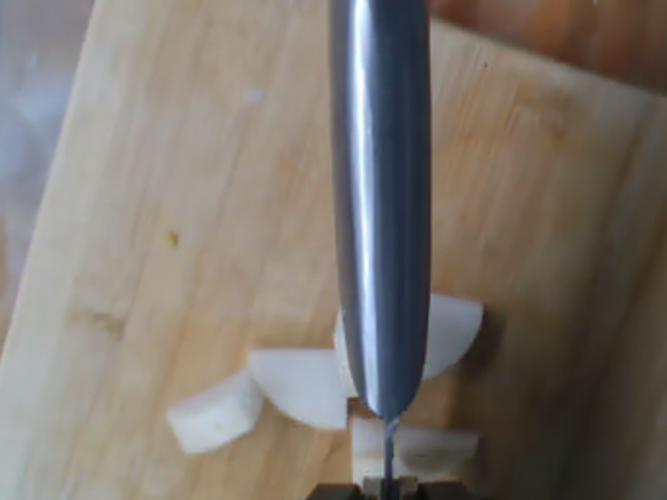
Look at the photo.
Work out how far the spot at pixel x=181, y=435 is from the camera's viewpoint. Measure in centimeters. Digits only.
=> 29.4
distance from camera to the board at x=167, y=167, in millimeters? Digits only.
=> 294
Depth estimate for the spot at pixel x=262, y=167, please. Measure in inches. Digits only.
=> 11.4
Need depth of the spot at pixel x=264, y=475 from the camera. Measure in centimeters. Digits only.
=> 30.7
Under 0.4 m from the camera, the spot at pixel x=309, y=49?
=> Yes.
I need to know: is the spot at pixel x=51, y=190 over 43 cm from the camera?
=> No.
